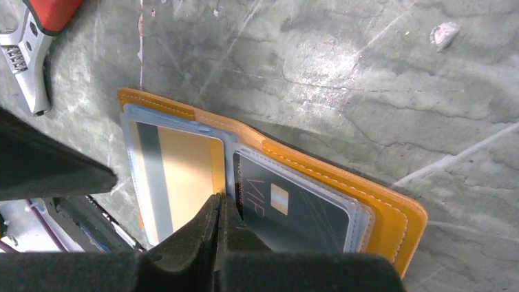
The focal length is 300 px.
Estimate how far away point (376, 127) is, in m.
0.09
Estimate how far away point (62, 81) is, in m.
0.22
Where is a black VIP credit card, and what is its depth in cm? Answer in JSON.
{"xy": [297, 222], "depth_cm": 11.3}
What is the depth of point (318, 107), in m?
0.10
